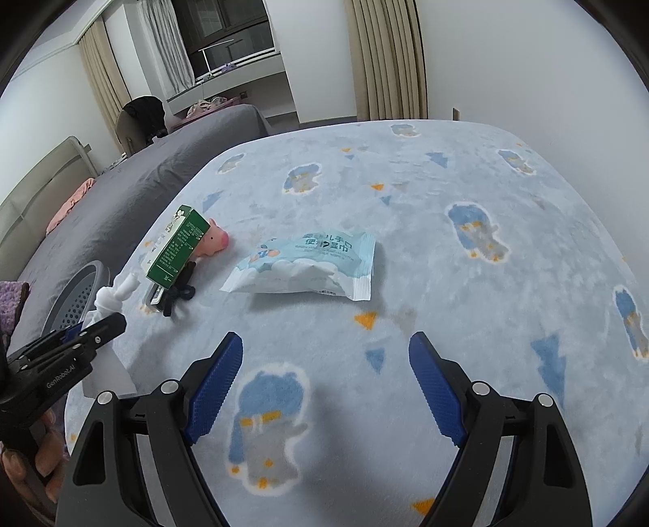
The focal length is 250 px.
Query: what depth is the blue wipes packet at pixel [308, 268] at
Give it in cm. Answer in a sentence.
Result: The distance from the camera to the blue wipes packet at pixel [308, 268] is 16.6 cm.
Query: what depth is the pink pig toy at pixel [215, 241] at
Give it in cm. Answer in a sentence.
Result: The distance from the camera to the pink pig toy at pixel [215, 241] is 24.4 cm.
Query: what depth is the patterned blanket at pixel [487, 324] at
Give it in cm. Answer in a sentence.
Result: The distance from the camera to the patterned blanket at pixel [487, 324] is 14.7 cm.
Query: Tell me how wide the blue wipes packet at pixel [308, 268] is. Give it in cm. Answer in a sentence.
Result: A gripper closing on the blue wipes packet at pixel [308, 268] needs an opening of about 4.2 cm.
